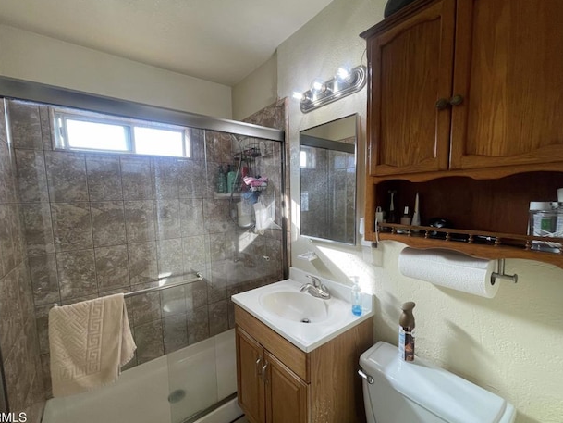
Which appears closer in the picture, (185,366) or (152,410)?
(152,410)

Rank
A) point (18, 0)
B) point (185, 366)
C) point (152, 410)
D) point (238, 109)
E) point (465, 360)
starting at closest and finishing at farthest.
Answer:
point (465, 360) < point (18, 0) < point (152, 410) < point (185, 366) < point (238, 109)

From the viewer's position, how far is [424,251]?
95cm

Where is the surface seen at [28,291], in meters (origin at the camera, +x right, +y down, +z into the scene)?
(-1.59, 0.50, 1.45)

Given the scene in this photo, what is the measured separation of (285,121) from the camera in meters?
1.77

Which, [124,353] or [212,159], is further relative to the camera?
[212,159]

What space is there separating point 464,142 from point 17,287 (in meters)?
2.19

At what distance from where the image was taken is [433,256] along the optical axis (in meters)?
0.91

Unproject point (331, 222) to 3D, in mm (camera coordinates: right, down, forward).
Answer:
(311, 71, 1477)

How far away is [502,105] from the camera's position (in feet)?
2.25

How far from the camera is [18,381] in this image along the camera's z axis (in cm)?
114

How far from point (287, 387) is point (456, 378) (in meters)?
0.72

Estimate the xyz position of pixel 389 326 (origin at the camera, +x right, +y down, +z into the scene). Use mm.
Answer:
(566, 603, 1234)

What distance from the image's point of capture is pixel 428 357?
3.61 feet

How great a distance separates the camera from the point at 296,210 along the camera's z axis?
1740 millimetres

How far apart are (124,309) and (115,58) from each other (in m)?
1.86

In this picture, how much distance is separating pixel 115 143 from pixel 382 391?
228 centimetres

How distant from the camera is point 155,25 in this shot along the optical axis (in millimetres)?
1532

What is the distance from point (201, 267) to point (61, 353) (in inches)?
40.1

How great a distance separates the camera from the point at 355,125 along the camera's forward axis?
4.28 ft

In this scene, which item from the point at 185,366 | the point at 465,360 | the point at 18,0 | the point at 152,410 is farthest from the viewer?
the point at 185,366

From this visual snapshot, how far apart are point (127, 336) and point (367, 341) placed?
147 cm

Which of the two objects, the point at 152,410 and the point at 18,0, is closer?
the point at 18,0
